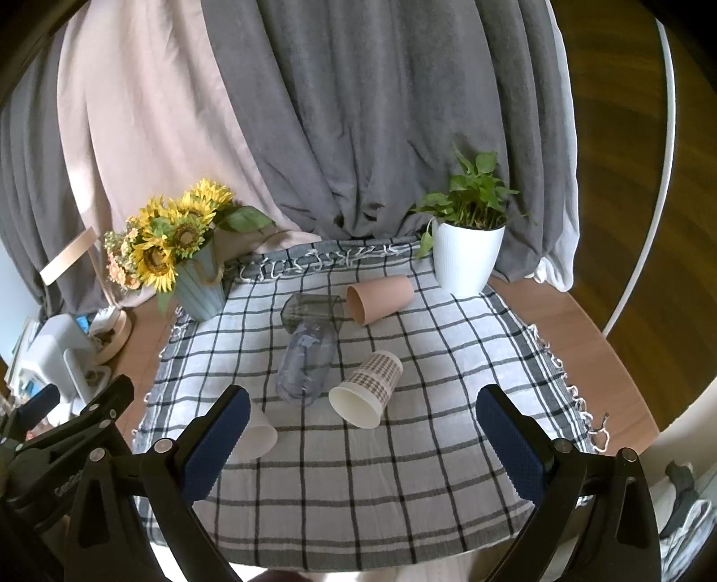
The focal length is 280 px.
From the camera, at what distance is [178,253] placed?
0.36 m

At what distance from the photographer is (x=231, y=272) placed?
61.3 centimetres

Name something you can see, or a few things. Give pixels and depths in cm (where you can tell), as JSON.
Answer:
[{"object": "dark glass cup", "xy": [312, 310]}, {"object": "checked paper cup", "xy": [368, 393], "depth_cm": 31.2}, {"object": "white potted plant", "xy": [466, 250], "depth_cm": 45.0}, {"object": "tan cup", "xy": [379, 298], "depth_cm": 45.8}, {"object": "clear plastic cup", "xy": [307, 357]}]

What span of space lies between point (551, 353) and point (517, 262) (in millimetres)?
227

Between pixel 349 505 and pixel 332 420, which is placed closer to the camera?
pixel 349 505

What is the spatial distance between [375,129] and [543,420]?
55.0 cm

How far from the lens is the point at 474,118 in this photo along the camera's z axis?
396mm

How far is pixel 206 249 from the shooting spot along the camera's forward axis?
1.476 ft

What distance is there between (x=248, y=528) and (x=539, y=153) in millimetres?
724

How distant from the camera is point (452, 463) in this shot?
0.29m

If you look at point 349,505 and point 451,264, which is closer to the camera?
point 349,505

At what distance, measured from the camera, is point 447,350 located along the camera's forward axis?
0.43 metres

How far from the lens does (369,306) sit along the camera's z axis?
1.467 feet

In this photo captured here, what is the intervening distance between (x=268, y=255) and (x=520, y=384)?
23.30 inches

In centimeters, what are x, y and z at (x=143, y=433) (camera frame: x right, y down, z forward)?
(-37.4, 21.5, 32.3)

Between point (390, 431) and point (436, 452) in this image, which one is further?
point (390, 431)

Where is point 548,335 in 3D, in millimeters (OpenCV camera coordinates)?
(350, 52, 432)

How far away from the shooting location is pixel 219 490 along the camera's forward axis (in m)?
0.27
